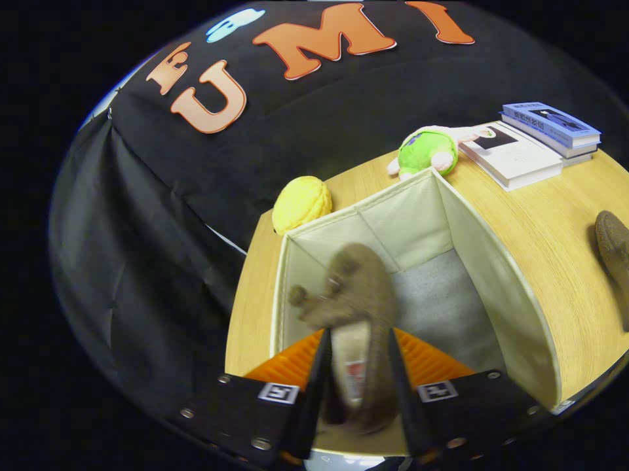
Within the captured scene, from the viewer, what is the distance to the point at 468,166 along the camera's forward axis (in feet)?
1.25

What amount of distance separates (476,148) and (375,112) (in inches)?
13.48

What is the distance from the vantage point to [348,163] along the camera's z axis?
27.86 inches

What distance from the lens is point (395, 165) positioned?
0.47 m

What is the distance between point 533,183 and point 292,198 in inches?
20.94

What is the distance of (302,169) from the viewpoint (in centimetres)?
74.6

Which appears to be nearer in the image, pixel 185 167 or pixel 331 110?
pixel 331 110

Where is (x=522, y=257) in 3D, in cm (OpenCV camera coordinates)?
(28.4, 3.2, 19.2)

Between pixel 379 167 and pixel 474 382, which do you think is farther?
pixel 379 167

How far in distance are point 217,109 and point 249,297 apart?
717mm

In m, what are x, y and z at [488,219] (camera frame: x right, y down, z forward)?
(0.282, -0.035, 0.268)

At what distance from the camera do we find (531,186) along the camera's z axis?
24.0 centimetres

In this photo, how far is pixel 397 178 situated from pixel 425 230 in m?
0.30

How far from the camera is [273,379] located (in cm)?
7.8

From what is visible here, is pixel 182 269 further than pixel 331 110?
Yes

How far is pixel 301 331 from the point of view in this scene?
0.596 ft

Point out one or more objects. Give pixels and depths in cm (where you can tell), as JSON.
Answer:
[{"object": "light wooden table", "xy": [563, 262]}, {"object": "storage box", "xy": [491, 275]}, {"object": "yellow ridged ball", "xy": [301, 204], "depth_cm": 47.6}]

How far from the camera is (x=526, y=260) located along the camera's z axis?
0.19 metres
